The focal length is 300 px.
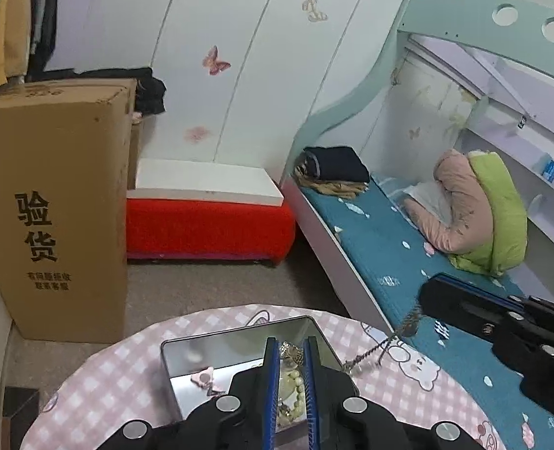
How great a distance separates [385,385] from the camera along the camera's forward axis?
305mm

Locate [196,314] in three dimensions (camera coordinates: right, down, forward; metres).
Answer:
(-0.091, 0.099, 0.322)

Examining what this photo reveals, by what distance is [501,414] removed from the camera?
23.35 inches

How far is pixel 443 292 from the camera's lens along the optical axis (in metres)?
0.12

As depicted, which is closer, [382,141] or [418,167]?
[382,141]

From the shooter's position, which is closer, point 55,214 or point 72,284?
point 55,214

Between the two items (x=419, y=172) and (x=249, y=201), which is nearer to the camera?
(x=249, y=201)

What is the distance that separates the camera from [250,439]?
0.211ft

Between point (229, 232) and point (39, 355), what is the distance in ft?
3.11

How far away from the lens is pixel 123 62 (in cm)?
105.2

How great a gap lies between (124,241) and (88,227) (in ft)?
1.28

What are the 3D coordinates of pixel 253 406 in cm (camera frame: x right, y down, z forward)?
(-0.8, 5.2, 7.6)

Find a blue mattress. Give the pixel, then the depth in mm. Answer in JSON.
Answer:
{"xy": [390, 256], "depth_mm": 1150}

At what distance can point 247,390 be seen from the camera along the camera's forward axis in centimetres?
8.4

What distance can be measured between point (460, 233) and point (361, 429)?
145.9 centimetres

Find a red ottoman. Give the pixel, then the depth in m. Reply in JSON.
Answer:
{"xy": [210, 232], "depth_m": 1.276}

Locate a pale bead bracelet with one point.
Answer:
(293, 388)

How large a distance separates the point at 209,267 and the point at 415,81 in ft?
5.05

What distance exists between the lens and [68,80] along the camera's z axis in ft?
2.24

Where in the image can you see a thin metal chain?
[371,352]

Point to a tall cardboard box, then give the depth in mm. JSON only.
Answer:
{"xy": [48, 217], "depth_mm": 622}

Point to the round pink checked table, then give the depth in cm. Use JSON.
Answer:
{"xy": [107, 383], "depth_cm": 22.1}

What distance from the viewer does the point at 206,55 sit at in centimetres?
117.3
